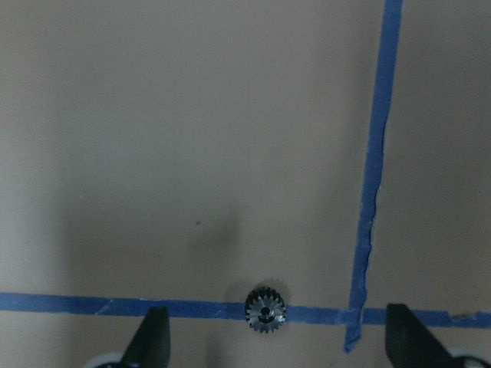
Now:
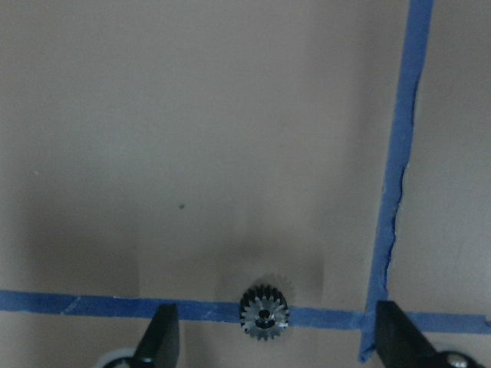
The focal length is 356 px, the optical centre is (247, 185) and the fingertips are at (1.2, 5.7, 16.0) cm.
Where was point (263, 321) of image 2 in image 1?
[265, 317]
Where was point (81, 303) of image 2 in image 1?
[113, 305]
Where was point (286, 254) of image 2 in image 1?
[283, 262]
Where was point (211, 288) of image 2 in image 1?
[221, 291]
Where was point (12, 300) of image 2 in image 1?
[55, 303]
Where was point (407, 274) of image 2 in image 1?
[382, 277]
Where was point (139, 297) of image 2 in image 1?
[161, 299]
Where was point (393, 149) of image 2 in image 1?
[367, 175]
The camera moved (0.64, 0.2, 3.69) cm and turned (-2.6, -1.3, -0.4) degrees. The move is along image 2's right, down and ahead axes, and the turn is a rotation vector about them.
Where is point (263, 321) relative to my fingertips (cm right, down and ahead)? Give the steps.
Match in image 1: (265, 317)
Lens distortion: small
With the camera's turn undone = (265, 317) rotated by (2.6, 1.3, 0.4) degrees = (272, 299)
Shift in y = 299 - 321 = -22 px
Pixels from centre = 299 - 185 = 114 px
Depth = (focal length × move down - pixels from centre × move ahead) / shift = (356 × 0.2 - 114 × 3.69) / (-22) = (71.2 - 420.66) / (-22) = -349.46 / (-22) = 15.9 cm
Right of the camera = (x - centre x) × depth / focal length = (263 - 247) × 15.9 / 356 = 0.7 cm
Down from the camera = (y - centre y) × depth / focal length = (321 - 185) × 15.9 / 356 = 6.1 cm
From the fingertips = (right, down, depth) - fingertips = (0.7, 6.1, 15.9) - (1.2, 5.7, 16.0) = (-0.5, 0.4, -0.1) cm
Would closing now pinch that exact spot? yes
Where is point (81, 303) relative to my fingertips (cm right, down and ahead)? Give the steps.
Match in image 1: (113, 305)
Lens distortion: small
With the camera's turn undone = (113, 305) rotated by (2.6, 1.3, 0.4) degrees = (123, 285)
Shift in x = 123 - 81 = 42 px
Pixels from centre = 123 - 247 = -124 px
Depth = (focal length × move right - pixels from centre × move ahead) / shift = (356 × 0.64 - (-124) × 3.69) / 42 = (227.84 - (-457.56)) / 42 = 685.4 / 42 = 16.3 cm
Right of the camera = (x - centre x) × depth / focal length = (81 - 247) × 16.3 / 356 = -7.6 cm
Down from the camera = (y - centre y) × depth / focal length = (303 - 185) × 16.3 / 356 = 5.4 cm
From the fingertips = (right, down, depth) - fingertips = (-7.6, 5.4, 16.3) - (1.2, 5.7, 16.0) = (-8.8, -0.3, 0.3) cm
Would closing now pinch that exact spot? no
